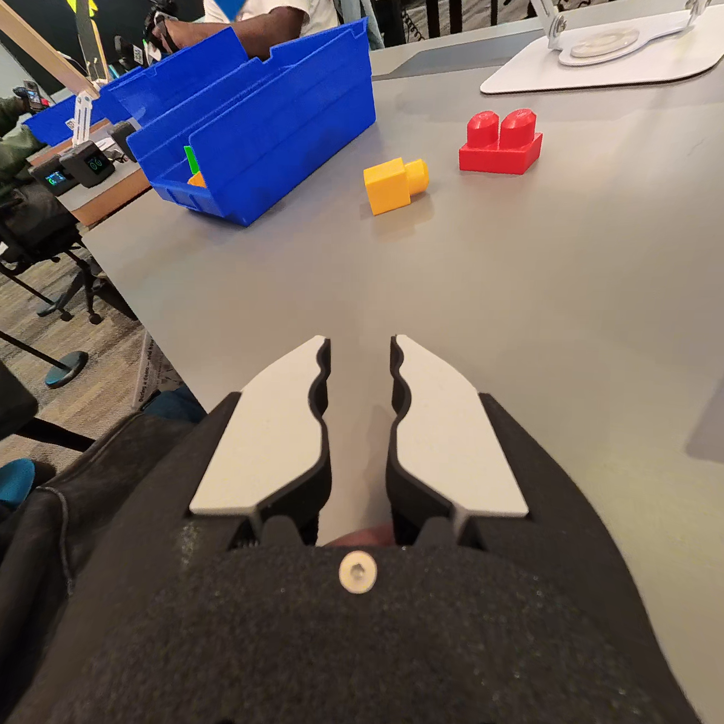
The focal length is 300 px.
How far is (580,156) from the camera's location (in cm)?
25.9

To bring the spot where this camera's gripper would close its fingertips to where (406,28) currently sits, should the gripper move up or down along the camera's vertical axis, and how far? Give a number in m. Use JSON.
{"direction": "up", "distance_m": 2.784}

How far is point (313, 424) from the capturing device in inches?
3.23

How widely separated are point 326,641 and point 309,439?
0.041 meters

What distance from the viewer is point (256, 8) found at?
94.3 centimetres

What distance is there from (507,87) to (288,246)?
0.337 meters

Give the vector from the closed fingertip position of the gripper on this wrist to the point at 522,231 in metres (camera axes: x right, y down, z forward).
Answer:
(0.122, -0.089, 0.086)

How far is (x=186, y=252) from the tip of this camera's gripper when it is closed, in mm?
360

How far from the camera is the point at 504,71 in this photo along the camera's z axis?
0.403 m

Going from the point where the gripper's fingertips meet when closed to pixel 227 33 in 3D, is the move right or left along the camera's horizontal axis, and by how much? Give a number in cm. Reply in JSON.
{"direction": "left", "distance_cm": 33.3}

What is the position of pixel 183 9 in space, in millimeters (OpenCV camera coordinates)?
(-1584, -3123, 2690)

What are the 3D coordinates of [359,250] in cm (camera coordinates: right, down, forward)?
(-0.2, -10.3, 28.0)

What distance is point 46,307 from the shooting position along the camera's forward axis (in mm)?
2321

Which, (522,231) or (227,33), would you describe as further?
(227,33)

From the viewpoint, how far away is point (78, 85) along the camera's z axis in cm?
86.5

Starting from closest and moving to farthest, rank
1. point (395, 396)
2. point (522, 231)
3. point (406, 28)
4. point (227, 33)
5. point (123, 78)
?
point (395, 396) < point (522, 231) < point (227, 33) < point (123, 78) < point (406, 28)

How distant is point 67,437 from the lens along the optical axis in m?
0.574

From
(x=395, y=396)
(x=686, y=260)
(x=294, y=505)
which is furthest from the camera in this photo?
(x=686, y=260)

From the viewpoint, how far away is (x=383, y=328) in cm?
21.6

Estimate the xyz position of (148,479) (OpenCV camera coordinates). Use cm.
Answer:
(-4.7, 2.6, 6.7)

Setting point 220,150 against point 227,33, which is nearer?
point 220,150

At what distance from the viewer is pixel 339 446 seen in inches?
6.91

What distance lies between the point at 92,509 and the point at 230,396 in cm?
27.6

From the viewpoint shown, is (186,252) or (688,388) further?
(186,252)

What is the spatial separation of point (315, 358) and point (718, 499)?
161 mm

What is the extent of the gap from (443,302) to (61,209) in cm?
222.3
